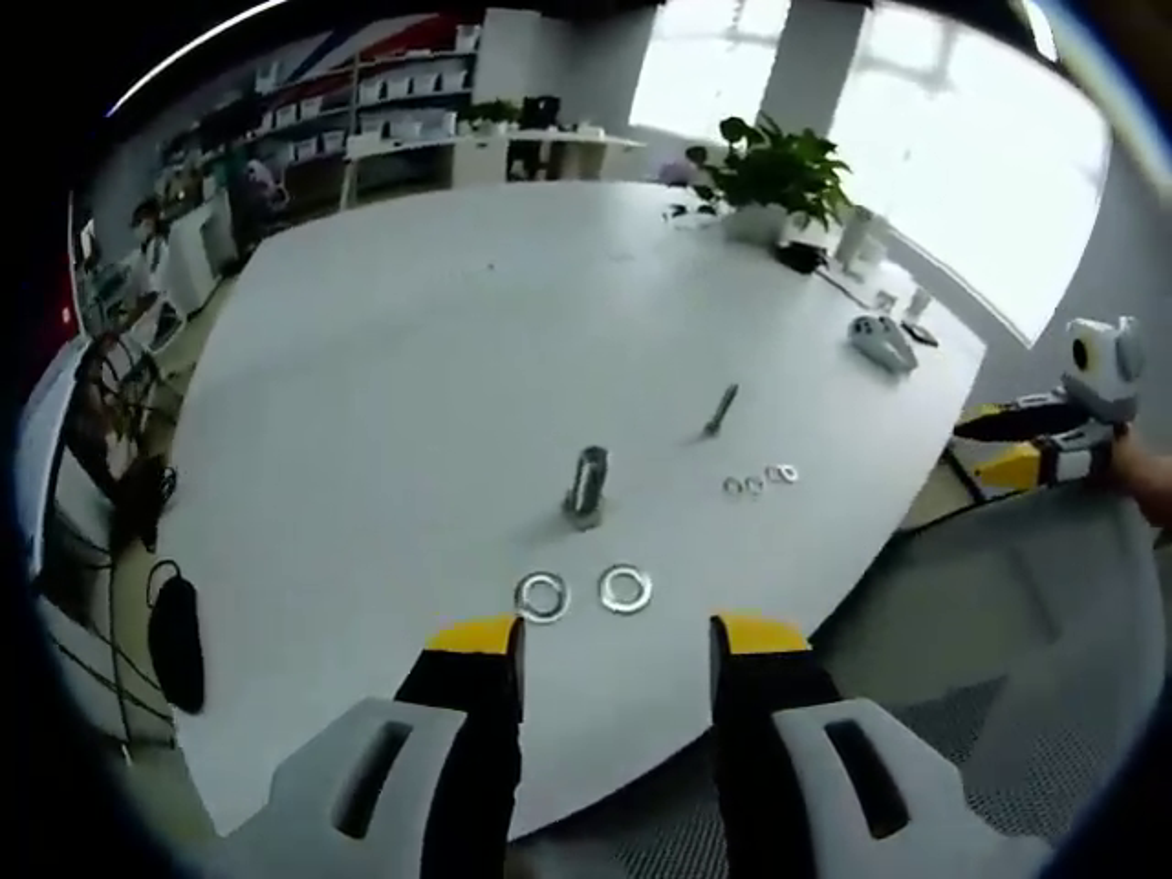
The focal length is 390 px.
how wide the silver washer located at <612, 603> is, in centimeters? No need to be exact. Approx. 4 cm
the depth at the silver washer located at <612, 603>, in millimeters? Approx. 245 mm
